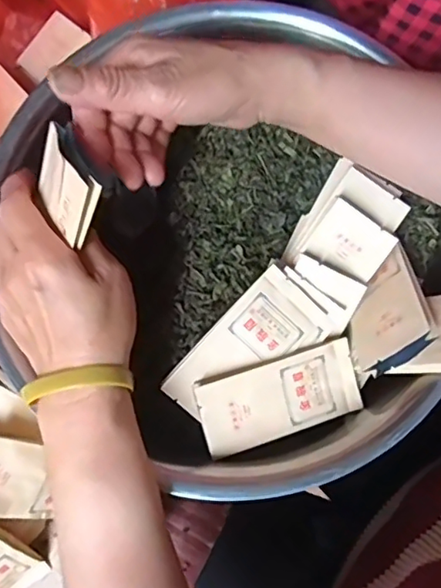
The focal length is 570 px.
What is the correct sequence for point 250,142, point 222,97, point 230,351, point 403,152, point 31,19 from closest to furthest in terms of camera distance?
1. point 222,97
2. point 403,152
3. point 230,351
4. point 250,142
5. point 31,19

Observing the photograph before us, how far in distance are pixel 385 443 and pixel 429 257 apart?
14.7 centimetres

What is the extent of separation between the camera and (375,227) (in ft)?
1.278

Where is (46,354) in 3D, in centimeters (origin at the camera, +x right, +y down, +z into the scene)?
(-10.0, 3.4, 32.7)

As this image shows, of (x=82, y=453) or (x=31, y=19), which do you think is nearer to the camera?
(x=82, y=453)

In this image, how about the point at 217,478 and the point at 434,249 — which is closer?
the point at 217,478

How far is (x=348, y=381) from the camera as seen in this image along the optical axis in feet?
1.280

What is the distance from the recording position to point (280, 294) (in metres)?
0.380

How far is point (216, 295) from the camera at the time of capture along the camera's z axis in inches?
15.93

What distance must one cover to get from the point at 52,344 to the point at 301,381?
16.4 cm

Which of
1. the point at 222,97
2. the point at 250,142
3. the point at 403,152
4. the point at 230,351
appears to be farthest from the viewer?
the point at 250,142

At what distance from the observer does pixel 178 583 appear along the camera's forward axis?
1.039ft

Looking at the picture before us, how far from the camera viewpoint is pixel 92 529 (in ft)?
1.015

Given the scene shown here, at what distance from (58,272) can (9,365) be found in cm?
8.6

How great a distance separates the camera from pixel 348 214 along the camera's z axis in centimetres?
38.9

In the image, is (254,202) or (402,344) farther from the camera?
(254,202)

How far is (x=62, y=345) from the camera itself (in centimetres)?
32.4

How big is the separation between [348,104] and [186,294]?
0.167 metres

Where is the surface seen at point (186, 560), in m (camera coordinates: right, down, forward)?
(-0.025, 0.202, 0.432)

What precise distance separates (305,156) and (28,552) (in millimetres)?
353

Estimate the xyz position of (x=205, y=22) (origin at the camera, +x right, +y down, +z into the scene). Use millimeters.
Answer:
(-11, -196, 409)

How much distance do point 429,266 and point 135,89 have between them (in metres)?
0.248

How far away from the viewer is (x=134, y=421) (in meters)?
0.330
